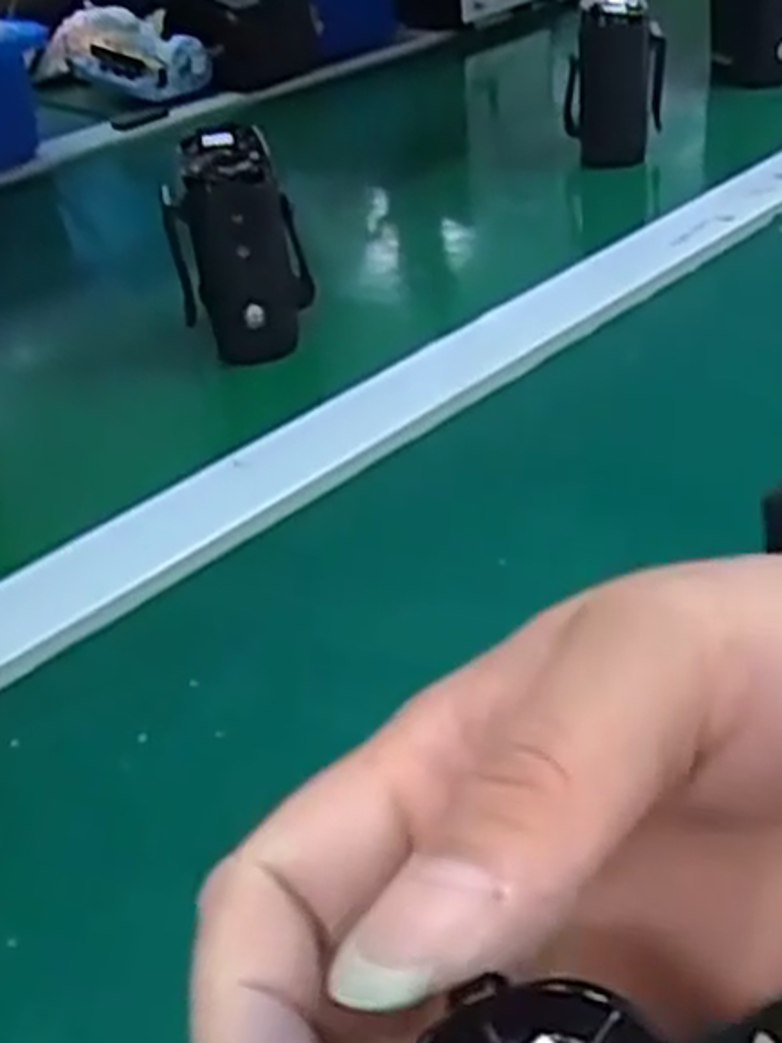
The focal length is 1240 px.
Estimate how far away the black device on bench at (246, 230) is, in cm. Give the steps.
Endpoints: (207, 129), (263, 364)
Actual size ~ 10.2 cm
Size in the image = sqrt((263 - 207)**2 + (364 - 129)**2) = 242 px
Distance = focal length * actual size / size in the image = 1240 * 10.2 / 242 = 52.3 cm
